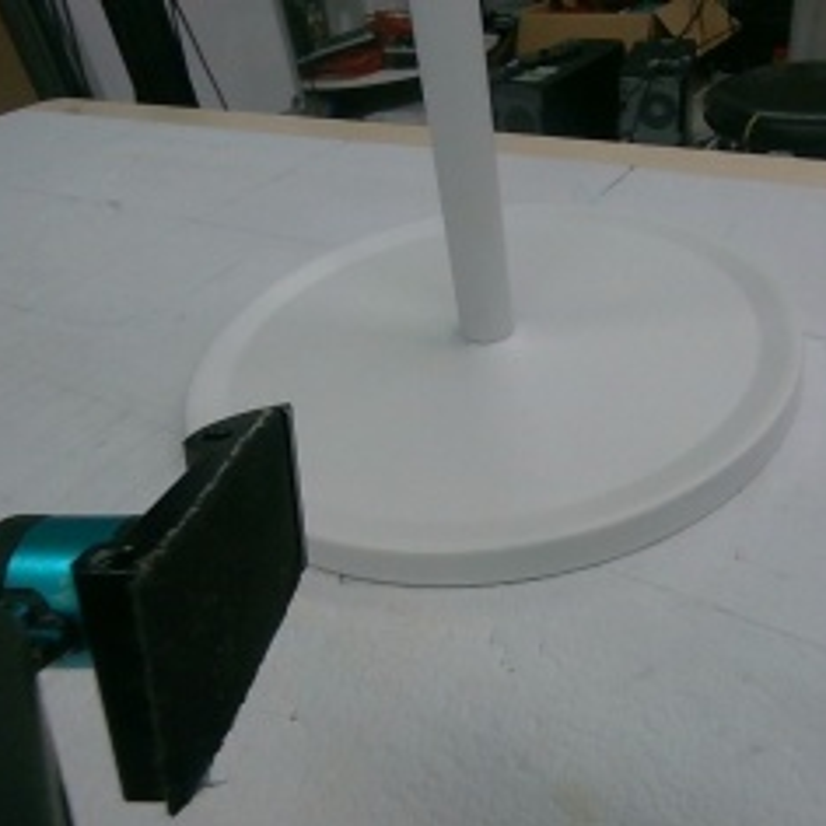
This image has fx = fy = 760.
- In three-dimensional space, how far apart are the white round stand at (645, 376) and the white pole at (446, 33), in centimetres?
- 11.3 cm
